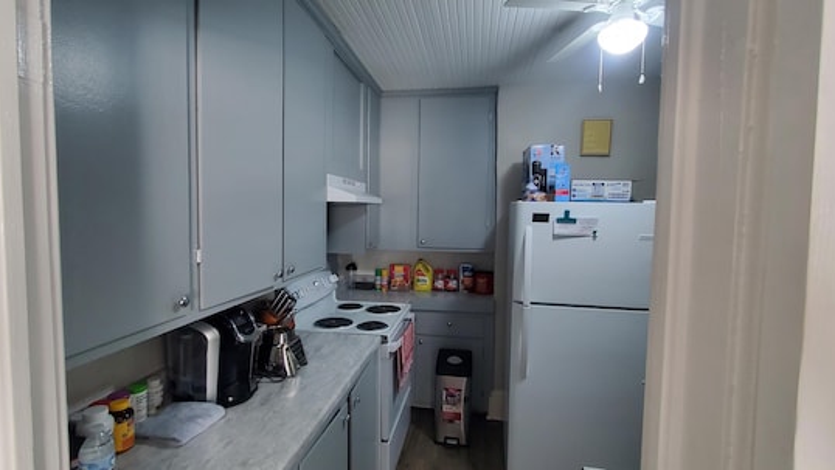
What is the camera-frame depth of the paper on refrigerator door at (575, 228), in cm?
197.9
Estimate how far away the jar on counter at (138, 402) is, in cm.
113.9
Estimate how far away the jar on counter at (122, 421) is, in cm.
100.7
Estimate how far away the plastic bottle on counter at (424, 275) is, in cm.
301.2
